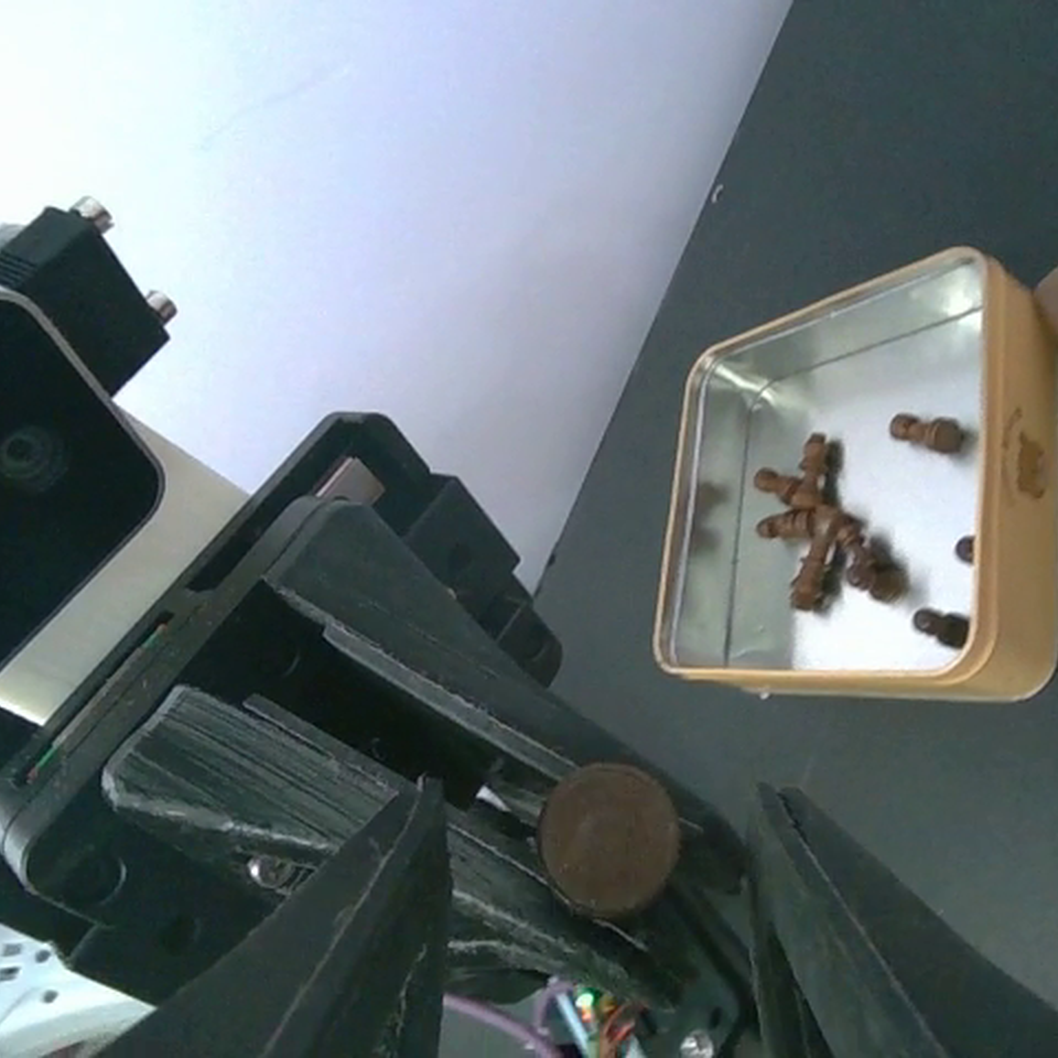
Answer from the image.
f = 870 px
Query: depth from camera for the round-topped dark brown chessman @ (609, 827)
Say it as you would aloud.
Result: four inches
